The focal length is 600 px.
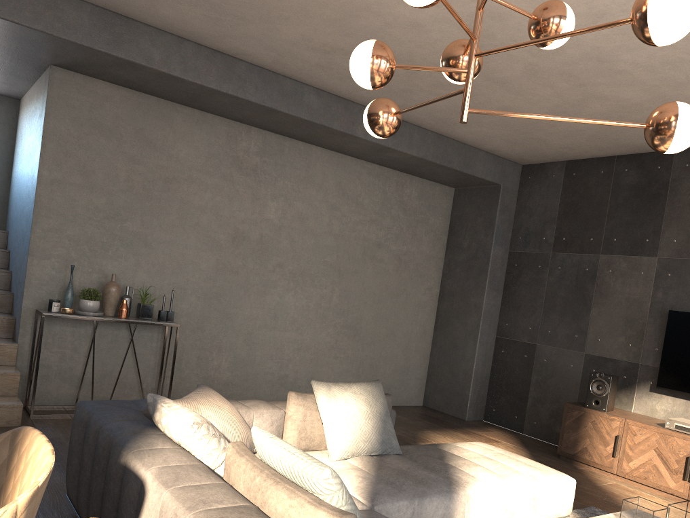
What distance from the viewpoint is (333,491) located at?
180 cm

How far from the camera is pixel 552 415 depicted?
628cm

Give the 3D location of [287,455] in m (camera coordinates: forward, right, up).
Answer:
(1.97, -0.20, -0.66)

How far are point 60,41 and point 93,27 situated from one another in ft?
0.81

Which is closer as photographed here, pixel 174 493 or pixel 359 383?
pixel 174 493

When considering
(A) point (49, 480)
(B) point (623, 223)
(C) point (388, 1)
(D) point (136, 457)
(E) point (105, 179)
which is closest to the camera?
(D) point (136, 457)

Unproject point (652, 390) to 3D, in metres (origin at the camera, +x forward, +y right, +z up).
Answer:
(5.50, 2.87, -1.22)

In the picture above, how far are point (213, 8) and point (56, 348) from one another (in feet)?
9.72

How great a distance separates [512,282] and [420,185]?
158 centimetres

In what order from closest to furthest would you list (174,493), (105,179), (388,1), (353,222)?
(174,493) → (388,1) → (105,179) → (353,222)

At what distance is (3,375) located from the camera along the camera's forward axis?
4463 millimetres

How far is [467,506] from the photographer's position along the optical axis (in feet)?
10.3

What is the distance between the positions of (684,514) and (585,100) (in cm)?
332

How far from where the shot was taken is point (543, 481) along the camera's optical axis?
3.59 metres

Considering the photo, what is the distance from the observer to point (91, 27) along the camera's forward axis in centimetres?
437

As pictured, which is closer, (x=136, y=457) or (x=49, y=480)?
(x=136, y=457)

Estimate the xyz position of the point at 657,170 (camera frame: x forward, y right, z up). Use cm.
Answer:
(584, 299, 84)

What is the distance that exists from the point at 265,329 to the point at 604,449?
3.40 meters

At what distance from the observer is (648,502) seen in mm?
2766

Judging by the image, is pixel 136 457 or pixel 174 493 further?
pixel 136 457

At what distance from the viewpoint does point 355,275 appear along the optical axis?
22.1 feet

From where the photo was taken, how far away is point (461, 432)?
6.17 m

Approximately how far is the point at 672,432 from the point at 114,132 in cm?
527
